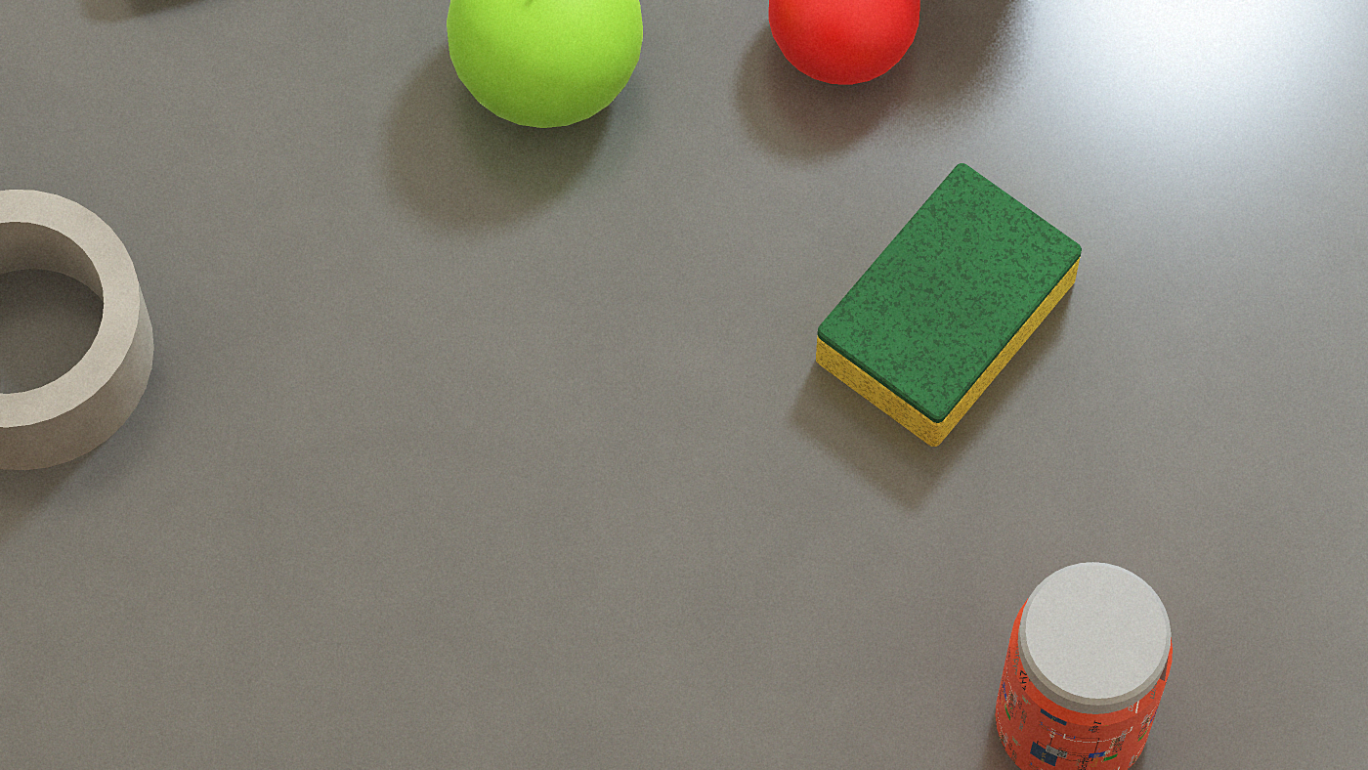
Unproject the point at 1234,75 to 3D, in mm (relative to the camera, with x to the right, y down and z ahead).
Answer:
(235, -132, 1794)

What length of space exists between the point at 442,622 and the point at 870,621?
6.83 inches

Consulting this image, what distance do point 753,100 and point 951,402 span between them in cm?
17.5

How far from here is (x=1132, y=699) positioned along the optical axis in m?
1.58

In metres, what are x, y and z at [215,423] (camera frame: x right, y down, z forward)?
(-0.194, 0.016, 1.735)

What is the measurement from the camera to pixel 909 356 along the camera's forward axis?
170.9 centimetres

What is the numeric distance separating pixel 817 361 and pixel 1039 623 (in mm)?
201

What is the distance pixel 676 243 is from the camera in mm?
1765

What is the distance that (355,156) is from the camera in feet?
5.84

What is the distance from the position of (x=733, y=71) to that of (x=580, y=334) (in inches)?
5.42

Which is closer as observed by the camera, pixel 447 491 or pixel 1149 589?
pixel 1149 589

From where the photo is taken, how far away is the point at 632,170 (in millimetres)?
1778

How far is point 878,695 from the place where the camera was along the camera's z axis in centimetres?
169.0

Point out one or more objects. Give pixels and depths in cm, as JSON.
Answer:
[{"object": "jar", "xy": [1084, 670], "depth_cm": 157.8}]

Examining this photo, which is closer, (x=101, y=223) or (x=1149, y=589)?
(x=1149, y=589)

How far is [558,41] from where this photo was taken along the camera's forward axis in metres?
1.72

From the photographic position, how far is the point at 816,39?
5.736 ft

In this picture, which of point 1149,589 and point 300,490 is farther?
point 300,490
